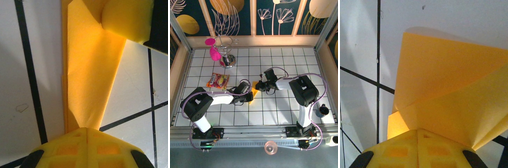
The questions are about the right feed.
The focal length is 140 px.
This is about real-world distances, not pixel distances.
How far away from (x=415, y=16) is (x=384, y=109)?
7.7 centimetres

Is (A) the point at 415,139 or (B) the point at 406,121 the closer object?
(A) the point at 415,139

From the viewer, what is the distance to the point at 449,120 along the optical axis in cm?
7.6

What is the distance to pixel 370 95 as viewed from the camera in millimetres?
130

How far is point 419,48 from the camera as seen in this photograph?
8.2 cm

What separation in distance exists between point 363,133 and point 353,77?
66 mm

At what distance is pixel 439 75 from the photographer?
0.250 feet

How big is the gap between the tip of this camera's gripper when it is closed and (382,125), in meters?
0.046

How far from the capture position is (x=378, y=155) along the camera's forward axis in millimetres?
59

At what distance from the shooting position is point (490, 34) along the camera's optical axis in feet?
0.193

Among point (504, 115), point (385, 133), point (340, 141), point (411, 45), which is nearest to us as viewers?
point (504, 115)

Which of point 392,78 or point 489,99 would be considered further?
point 392,78

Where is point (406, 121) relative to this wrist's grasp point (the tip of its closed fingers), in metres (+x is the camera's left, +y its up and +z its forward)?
(0.008, 0.008, 0.005)

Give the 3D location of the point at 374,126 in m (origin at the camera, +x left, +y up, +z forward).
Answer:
(0.049, -0.043, 0.134)

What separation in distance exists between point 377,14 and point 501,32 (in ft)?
0.291

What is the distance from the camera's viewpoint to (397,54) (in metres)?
0.097

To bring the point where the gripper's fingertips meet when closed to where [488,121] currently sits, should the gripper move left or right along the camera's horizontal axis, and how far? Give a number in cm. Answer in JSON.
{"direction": "right", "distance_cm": 3.4}

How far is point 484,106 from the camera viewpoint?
6.4 centimetres

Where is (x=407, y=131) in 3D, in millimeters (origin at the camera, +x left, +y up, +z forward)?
(10, -29, 84)

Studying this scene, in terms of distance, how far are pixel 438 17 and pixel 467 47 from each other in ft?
0.076

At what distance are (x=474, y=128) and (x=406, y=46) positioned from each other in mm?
61

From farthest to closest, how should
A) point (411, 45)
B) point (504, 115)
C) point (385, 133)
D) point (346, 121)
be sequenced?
point (346, 121) > point (385, 133) > point (411, 45) > point (504, 115)

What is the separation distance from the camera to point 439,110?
0.260ft

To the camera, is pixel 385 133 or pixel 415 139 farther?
pixel 385 133

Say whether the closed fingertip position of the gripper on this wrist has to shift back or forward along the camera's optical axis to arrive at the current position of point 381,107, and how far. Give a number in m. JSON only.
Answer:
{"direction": "forward", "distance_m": 0.028}

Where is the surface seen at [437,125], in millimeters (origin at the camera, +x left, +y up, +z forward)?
(-8, -24, 81)
